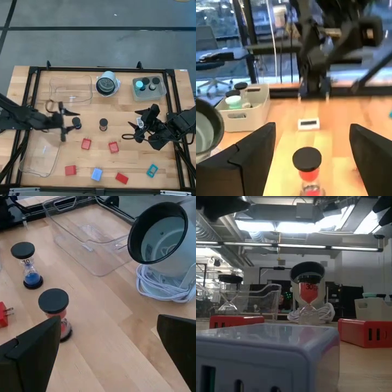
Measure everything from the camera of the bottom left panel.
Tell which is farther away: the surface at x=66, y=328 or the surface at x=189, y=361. the surface at x=66, y=328
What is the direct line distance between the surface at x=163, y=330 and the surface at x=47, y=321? roughly 7 centimetres
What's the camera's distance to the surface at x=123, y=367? roughly 31 centimetres
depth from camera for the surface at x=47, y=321 roughly 9 centimetres
